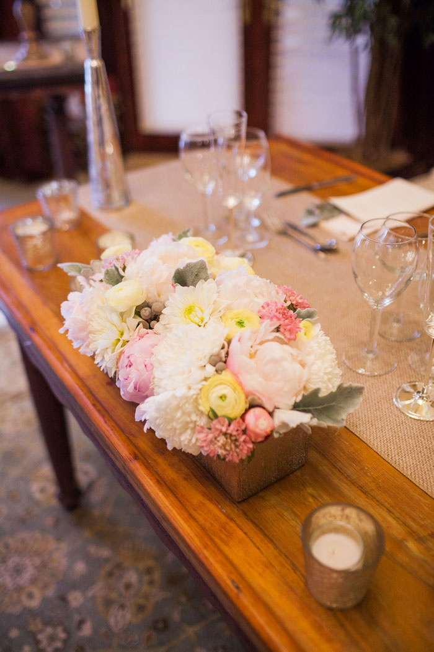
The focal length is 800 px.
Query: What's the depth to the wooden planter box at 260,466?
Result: Roughly 793mm.
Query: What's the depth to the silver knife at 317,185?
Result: Roughly 1392mm.
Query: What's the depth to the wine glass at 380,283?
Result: Roughly 914mm.
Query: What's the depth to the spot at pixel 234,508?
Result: Roughly 798mm.
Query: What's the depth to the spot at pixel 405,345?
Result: Roughly 1004mm.
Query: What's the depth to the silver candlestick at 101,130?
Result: Roughly 1327mm.
